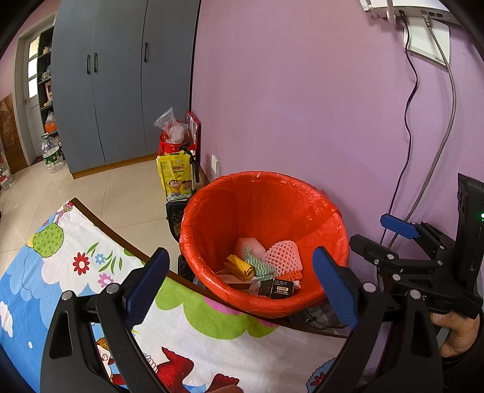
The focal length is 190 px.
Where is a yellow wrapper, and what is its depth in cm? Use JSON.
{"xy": [239, 267], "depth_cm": 33.3}
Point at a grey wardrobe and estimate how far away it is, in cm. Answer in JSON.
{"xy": [121, 76], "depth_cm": 93.4}
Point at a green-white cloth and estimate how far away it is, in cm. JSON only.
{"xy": [257, 266], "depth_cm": 35.6}
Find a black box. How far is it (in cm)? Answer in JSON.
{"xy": [277, 287], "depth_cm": 27.6}
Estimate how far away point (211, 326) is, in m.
0.18
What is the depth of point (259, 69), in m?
0.48
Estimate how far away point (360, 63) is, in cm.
21.2
